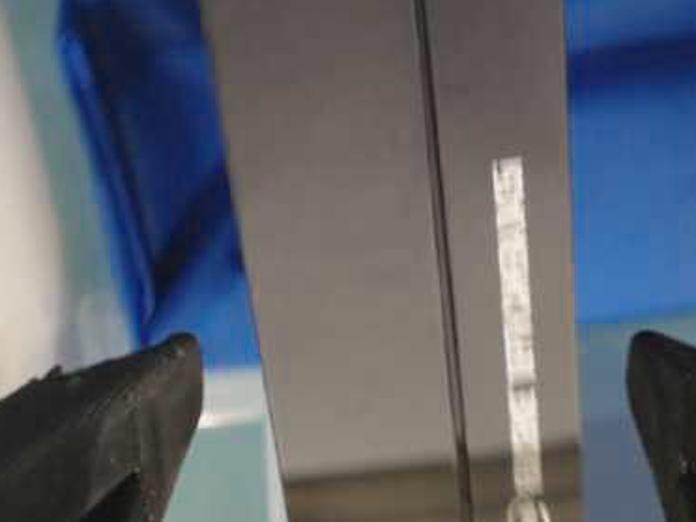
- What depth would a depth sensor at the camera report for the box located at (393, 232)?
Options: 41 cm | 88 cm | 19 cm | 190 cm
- 19 cm
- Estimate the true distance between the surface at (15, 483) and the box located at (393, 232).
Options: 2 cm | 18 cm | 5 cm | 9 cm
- 9 cm
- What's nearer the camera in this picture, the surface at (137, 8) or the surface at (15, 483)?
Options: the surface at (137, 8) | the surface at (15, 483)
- the surface at (15, 483)
